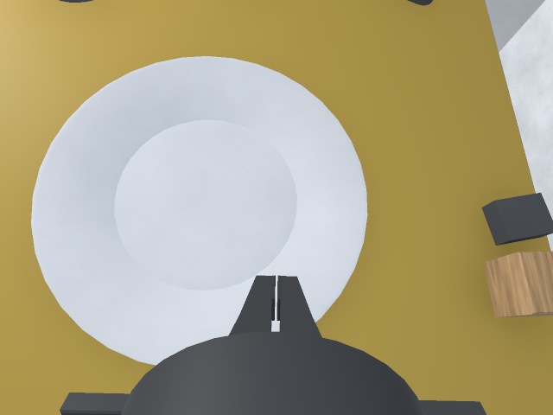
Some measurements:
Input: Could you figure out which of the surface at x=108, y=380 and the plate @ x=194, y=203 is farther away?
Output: plate @ x=194, y=203
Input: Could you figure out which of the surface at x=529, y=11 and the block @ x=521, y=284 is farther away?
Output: surface at x=529, y=11
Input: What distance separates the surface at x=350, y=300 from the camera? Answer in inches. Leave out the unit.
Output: 11.0
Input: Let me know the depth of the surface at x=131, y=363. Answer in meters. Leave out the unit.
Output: 0.255
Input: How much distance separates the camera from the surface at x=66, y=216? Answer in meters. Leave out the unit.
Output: 0.269
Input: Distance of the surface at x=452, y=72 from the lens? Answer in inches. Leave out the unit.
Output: 13.8
